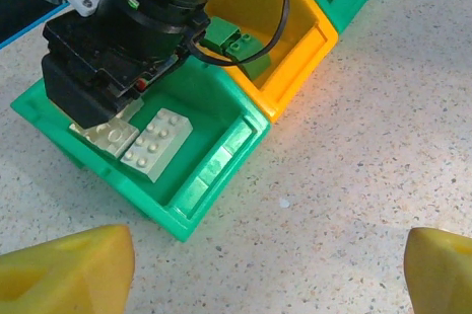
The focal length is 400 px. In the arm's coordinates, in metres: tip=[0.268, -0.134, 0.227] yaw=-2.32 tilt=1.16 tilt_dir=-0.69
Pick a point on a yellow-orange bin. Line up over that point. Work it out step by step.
Yellow-orange bin: pixel (294, 54)
Where the gripper would land: below the image
Gap right in the image ≈ 0.002 m
Gap up in the image ≈ 0.234 m
Image right, in the arm's axes = (cos(yaw), sin(yaw)) = (cos(-2.32), sin(-2.32)) = (-0.681, -0.732)
Image up, in the arm's axes = (-sin(yaw), cos(yaw)) = (0.732, -0.681)
Move = gap right * image right + gap up * image up = 0.002 * (-0.681, -0.732) + 0.234 * (0.732, -0.681) = (0.170, -0.161) m
Goal = tip + move = (0.268, -0.134) + (0.170, -0.161) = (0.438, -0.295) m
Distance to move = sqrt(0.170^2 + (-0.161)^2) = 0.234 m
Lined up to begin with (within 0.02 m)? 0.234 >= 0.02, so no
